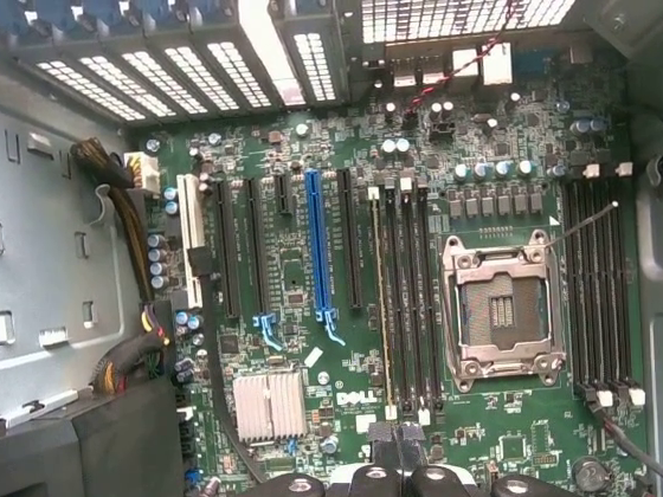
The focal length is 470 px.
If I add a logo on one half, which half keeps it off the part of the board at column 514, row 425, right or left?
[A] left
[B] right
[A]
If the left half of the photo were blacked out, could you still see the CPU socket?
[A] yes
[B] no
[A]
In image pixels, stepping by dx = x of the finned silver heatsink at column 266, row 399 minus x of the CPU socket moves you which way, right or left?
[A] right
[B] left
[B]
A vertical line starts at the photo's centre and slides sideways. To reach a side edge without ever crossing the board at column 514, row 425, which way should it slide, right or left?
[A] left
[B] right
[A]
